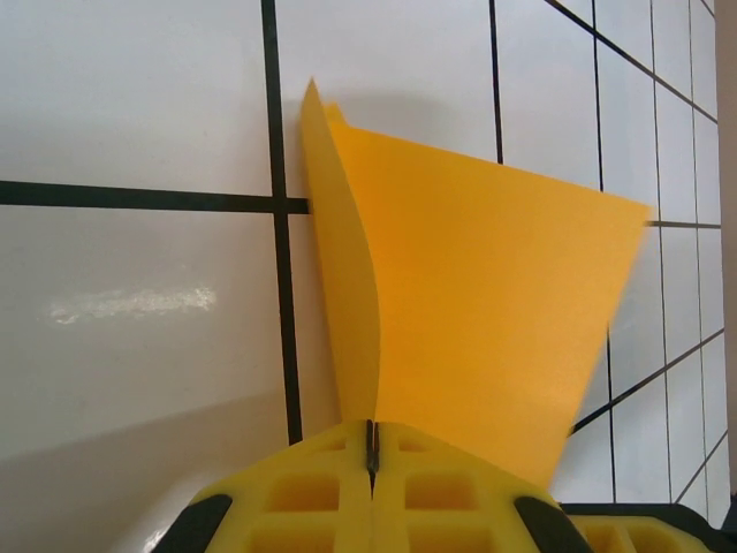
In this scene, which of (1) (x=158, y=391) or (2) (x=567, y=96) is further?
(2) (x=567, y=96)

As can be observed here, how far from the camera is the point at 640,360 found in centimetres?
28.1

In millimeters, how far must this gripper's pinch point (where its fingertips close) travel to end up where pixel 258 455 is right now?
30

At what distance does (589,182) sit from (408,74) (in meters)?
0.136

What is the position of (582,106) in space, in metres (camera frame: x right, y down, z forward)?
(0.109, -0.087, 0.228)

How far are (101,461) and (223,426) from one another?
2.4 centimetres

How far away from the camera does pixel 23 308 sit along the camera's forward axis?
0.077 metres

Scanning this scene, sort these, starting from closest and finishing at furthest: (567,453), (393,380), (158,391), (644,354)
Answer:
(158,391) < (393,380) < (567,453) < (644,354)

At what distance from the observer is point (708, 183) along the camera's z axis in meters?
0.408

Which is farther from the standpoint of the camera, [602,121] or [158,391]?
[602,121]

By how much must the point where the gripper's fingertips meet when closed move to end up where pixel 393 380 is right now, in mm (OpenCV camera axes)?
(6, -7, 26)

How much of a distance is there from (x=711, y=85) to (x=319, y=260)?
48.0cm

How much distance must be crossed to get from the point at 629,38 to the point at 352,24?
0.767ft

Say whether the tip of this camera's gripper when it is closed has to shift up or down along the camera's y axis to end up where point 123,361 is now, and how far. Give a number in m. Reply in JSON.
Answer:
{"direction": "up", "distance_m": 0.018}

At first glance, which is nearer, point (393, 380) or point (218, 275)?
point (218, 275)

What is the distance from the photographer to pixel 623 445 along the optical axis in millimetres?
259

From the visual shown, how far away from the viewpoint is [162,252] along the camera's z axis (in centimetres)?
9.2

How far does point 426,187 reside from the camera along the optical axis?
0.116 meters

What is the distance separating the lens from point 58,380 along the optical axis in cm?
8.0

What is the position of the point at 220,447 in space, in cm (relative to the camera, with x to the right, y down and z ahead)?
(-3.2, 3.7, 10.0)

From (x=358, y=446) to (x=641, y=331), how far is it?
0.268 meters

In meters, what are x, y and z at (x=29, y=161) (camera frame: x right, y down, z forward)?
(-0.058, -0.020, 0.078)

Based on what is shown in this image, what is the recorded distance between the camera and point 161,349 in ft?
0.302

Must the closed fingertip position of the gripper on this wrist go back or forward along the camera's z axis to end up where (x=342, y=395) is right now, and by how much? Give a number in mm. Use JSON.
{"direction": "forward", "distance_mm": 26}

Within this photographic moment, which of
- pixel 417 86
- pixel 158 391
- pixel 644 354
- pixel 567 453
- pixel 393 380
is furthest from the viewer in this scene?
pixel 644 354

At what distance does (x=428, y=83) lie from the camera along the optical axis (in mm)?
149
